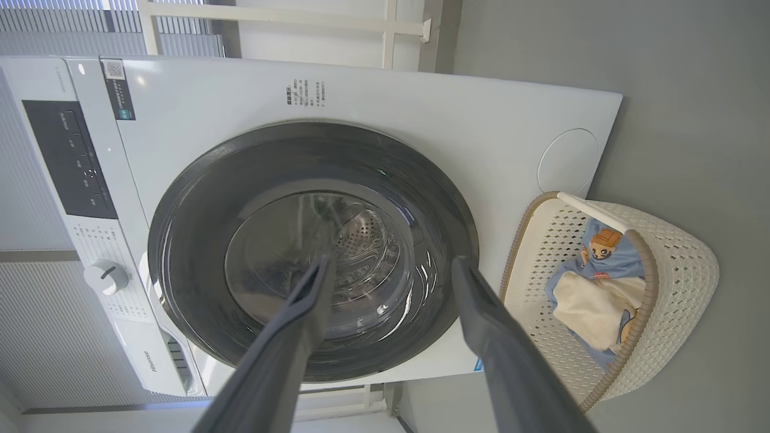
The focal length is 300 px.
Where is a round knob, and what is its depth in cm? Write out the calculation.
Location: (105, 275)
Edges: (95, 261), (115, 292)
Size in pixels = √((115 - 95)² + (292 - 261)²) = 37 px
True size ≈ 5.2 cm
Distance = focal length · true size / size in pixels = 300 · 5.2 / 37 = 42.2 cm
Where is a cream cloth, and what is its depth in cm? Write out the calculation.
Location: (594, 301)
Edges: (594, 348), (600, 279)
Size in pixels = √((600 - 594)² + (348 - 279)²) = 69 px
True size ≈ 9.6 cm
Distance = focal length · true size / size in pixels = 300 · 9.6 / 69 = 41.7 cm
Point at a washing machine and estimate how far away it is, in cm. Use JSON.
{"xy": [231, 166], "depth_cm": 33.0}
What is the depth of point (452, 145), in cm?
40.8
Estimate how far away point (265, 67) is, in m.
0.333
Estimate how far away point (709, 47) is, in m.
0.322
